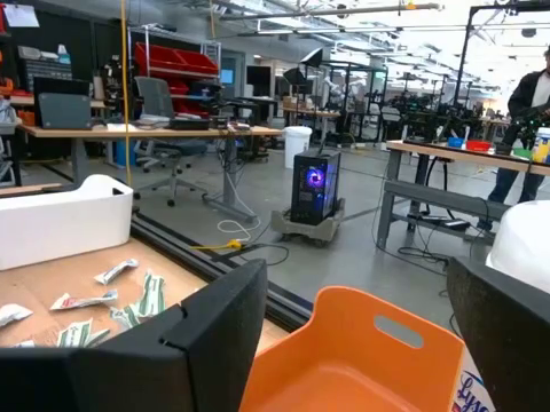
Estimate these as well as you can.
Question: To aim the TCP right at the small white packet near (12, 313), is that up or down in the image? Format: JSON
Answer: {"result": "down"}

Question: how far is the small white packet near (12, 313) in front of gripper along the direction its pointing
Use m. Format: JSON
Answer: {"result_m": 0.210}

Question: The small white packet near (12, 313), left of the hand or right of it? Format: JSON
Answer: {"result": "left"}

